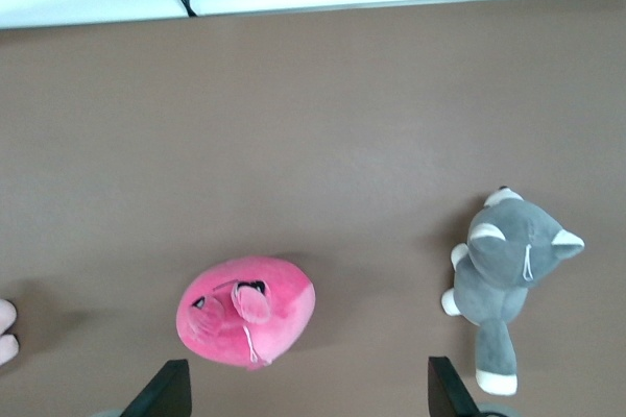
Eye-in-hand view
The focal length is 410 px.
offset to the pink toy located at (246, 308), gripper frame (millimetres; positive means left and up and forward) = 87, -74, 283
